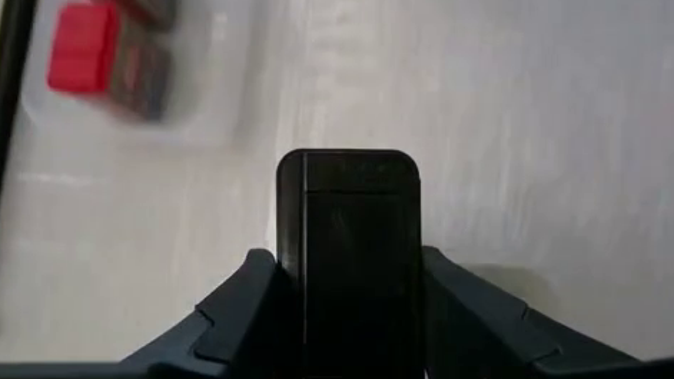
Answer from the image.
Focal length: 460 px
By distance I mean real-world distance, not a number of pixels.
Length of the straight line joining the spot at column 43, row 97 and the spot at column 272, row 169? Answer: The distance from the spot at column 43, row 97 to the spot at column 272, row 169 is 22.5 cm.
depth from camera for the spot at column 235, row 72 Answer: The depth at the spot at column 235, row 72 is 37.6 cm.
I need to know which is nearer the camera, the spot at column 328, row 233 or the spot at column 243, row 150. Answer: When the spot at column 328, row 233 and the spot at column 243, row 150 are compared by distance to the camera, the closer is the spot at column 328, row 233.
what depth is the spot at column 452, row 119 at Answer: The spot at column 452, row 119 lies at roughly 35.3 cm from the camera.
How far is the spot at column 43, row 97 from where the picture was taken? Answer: The depth at the spot at column 43, row 97 is 39.5 cm.
